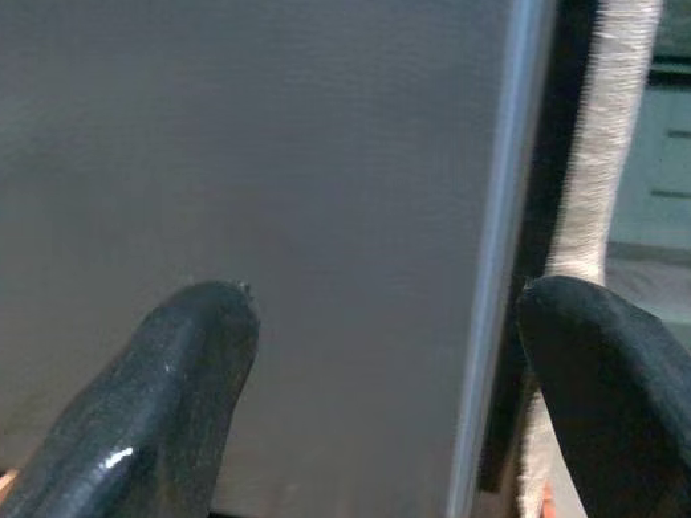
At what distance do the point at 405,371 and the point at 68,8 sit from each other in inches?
7.49

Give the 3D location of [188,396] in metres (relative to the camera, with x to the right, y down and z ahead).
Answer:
(-0.019, 0.017, 0.066)

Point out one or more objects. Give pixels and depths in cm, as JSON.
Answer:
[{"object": "fridge", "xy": [226, 179], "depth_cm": 20.7}]

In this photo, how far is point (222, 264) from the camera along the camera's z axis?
0.225 metres

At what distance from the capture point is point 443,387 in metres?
0.234

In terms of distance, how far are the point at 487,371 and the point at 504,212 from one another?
0.071 meters

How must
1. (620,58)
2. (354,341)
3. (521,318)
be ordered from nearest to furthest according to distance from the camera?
(521,318) → (620,58) → (354,341)

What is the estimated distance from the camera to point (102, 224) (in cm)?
22.6

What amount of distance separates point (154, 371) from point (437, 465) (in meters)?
0.220

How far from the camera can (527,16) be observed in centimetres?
16.4

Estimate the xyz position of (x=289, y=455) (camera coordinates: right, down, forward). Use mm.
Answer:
(-28, 98, 271)

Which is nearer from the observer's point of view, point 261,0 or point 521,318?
point 521,318

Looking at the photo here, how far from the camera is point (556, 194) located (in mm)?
188

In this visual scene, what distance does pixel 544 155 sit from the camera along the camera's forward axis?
0.600 feet

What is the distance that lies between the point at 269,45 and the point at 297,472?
0.204 metres

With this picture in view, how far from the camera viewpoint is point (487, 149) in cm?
18.4

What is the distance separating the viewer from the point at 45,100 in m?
0.205

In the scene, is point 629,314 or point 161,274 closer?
point 629,314
